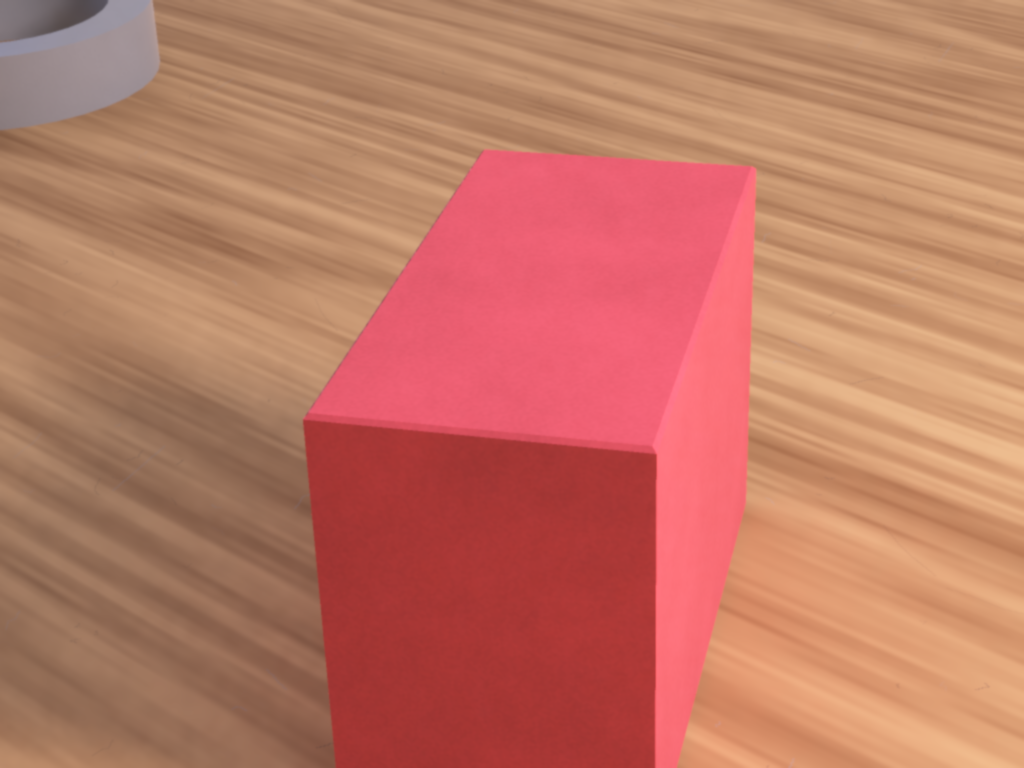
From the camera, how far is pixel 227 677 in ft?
1.228

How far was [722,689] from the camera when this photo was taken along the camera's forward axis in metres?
0.366

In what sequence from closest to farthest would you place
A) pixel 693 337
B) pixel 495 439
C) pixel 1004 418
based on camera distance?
pixel 495 439
pixel 693 337
pixel 1004 418

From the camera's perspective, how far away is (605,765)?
32.2 cm

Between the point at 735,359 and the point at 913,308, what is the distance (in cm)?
13.6

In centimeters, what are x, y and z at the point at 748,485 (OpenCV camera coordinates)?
(5.1, 2.2, 42.9)

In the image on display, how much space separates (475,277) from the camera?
343 millimetres

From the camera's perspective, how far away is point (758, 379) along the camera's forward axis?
470mm

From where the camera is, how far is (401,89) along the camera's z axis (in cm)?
65.1

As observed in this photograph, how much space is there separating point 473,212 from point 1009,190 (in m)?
0.247

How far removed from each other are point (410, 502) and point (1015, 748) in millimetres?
122

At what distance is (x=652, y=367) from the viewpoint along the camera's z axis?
31.3 cm

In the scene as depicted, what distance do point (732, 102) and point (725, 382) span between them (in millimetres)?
281

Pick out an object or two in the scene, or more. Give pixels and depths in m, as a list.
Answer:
- box (538,469): 0.297 m

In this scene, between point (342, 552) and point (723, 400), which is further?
point (723, 400)

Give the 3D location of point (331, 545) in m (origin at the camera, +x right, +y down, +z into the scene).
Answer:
(-0.029, 0.026, 0.314)

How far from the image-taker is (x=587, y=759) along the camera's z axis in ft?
1.056

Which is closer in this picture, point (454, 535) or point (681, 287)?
point (454, 535)
